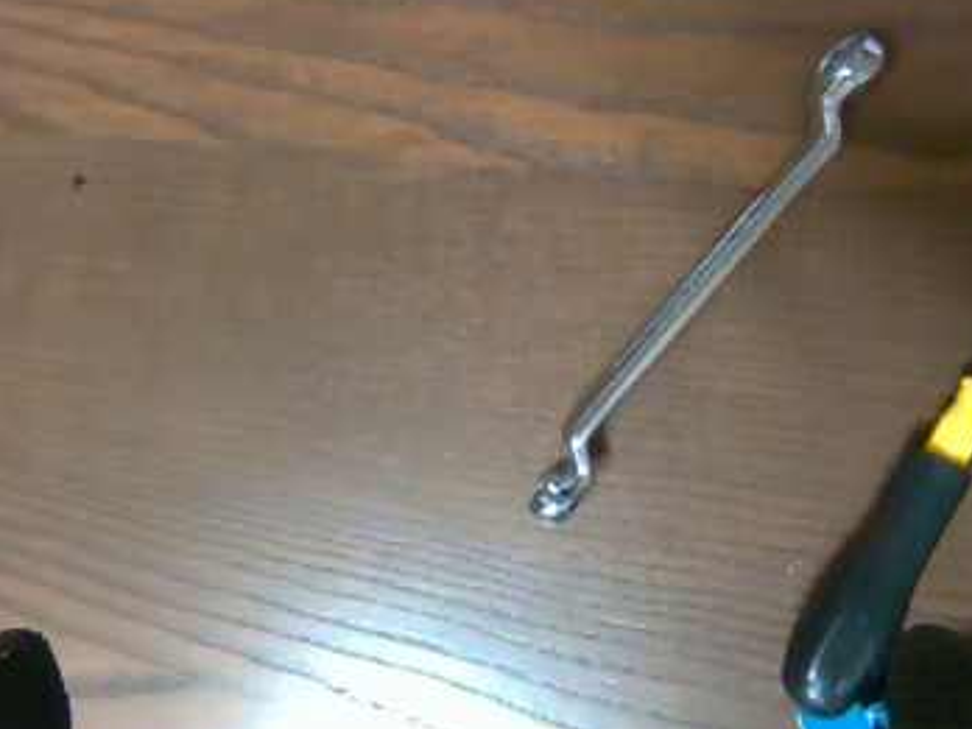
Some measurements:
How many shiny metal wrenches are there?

There is one shiny metal wrench.

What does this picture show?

It shows a silver double-ended wrench on a brown wooden surface, with part of a black and yellow handle at the right.

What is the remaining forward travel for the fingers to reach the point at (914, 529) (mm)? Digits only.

128

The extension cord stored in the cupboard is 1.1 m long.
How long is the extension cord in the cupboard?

The extension cord is 1.1 m long.

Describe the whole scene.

A shiny metal wrench with offset ends lies diagonally on a brown wood-grain surface. A black and yellow handle comes in at the right edge, with a bit of bright blue below it. Dark shapes show in the bottom corners, and light reflects off the surface near the bottom.

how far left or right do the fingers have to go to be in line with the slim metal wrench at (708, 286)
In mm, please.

right 72

